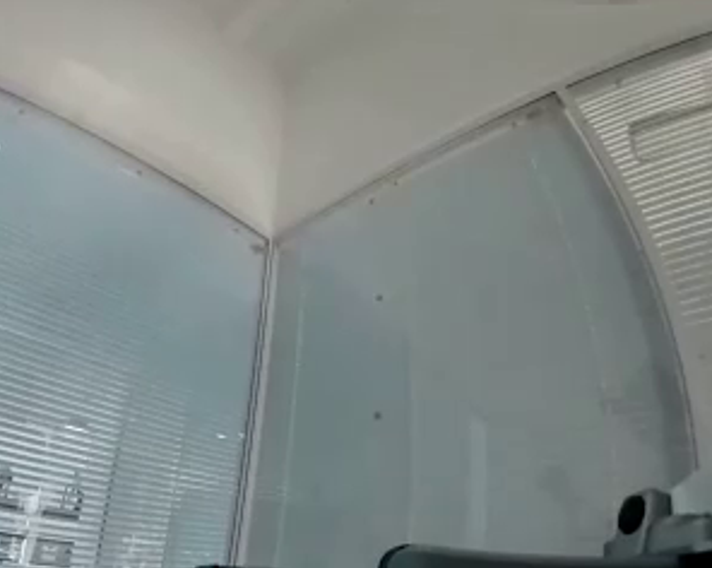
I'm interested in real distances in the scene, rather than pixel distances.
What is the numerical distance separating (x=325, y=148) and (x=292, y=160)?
0.207 metres

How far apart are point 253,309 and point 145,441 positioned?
2.149 ft

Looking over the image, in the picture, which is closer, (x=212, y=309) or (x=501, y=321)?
(x=501, y=321)

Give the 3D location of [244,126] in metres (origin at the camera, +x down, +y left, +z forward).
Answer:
(-0.773, 0.482, 1.714)

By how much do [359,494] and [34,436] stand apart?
2.682 feet

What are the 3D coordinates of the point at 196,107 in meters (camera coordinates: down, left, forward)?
(-0.796, 0.619, 1.472)

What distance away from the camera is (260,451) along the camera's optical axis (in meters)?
1.069

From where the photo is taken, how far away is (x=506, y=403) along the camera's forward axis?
0.783 m

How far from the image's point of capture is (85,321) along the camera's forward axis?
2.483ft

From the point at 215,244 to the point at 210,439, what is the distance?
0.699 meters

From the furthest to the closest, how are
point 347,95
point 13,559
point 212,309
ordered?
point 347,95, point 212,309, point 13,559

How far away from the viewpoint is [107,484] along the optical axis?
63.6 cm

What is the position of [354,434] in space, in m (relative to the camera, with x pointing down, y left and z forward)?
(0.392, -0.013, 0.932)

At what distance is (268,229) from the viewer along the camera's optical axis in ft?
5.130

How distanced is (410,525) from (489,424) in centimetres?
28.5

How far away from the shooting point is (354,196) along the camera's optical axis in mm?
1408

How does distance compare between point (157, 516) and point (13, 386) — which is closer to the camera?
point (13, 386)

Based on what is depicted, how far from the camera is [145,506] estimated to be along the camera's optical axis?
697 mm

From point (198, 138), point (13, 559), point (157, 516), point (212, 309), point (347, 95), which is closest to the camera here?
point (13, 559)

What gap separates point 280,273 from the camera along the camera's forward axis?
1.460 meters

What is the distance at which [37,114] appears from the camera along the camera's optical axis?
0.834 meters

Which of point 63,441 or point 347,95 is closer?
point 63,441

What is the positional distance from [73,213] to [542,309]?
1.206m
